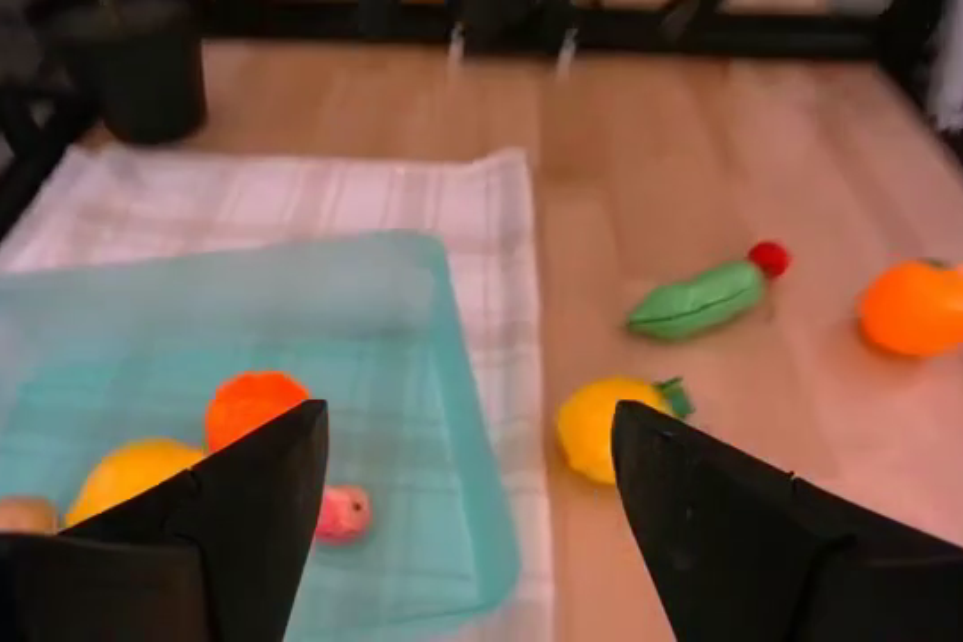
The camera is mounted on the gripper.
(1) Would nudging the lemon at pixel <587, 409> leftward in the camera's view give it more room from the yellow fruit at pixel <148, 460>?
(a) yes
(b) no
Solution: (b) no
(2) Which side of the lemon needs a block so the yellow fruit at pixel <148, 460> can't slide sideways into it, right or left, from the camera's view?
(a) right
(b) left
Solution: (b) left
